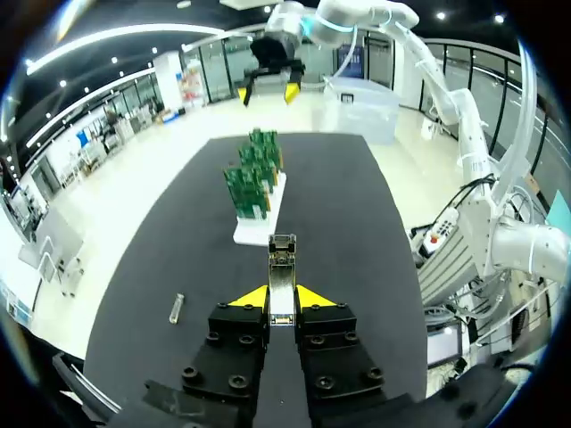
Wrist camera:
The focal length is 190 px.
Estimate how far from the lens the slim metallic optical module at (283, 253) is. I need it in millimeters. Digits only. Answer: 115
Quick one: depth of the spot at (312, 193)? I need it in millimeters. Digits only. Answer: 459
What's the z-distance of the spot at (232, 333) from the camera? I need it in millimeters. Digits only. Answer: 66
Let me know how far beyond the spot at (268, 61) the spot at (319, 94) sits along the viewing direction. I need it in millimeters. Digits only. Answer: 4031
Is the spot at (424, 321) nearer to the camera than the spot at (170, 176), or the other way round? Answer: spot at (424, 321)
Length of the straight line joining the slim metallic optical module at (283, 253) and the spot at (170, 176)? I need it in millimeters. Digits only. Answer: 2618
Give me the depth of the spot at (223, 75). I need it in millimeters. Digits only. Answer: 3940
